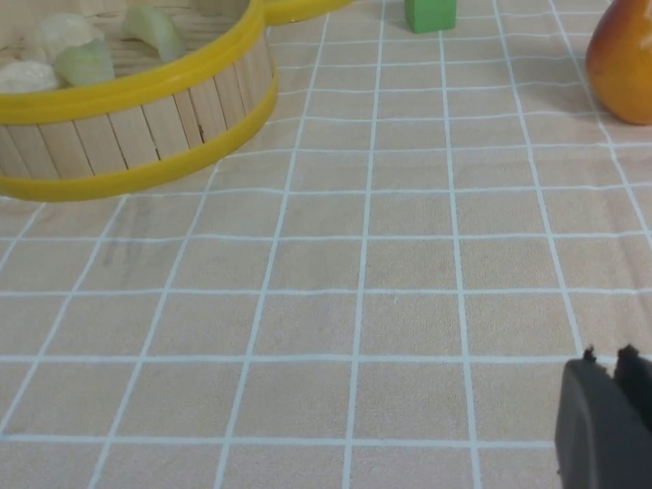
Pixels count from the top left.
(1) Compute the depth of the spot at pixel column 104, row 139 in camera coordinates. Use m.
Solution: 0.356 metres
(2) Work out how far the steamer at pixel column 104, row 135 is from the camera's viewpoint. Use m.
Solution: 0.354 metres
(3) Is the spot at pixel column 512, row 119 out past 0.5 metres from the camera?
Solution: No
(4) what depth is the spot at pixel column 626, row 309 at
Use m.
Solution: 0.272 metres
(5) Let me know the depth of the spot at pixel column 233, row 69. Use m.
Solution: 0.378 metres
(6) So how far away from us is the spot at pixel column 193, row 271 in this picture in m?
Solution: 0.321 metres
(7) How far apart are the spot at pixel column 441, row 235 and the steamer at pixel column 104, row 135 in real space, point to point in m?
Solution: 0.195 metres
(8) What's the range from the camera to the spot at pixel column 441, row 235 in m?
Solution: 0.322 metres
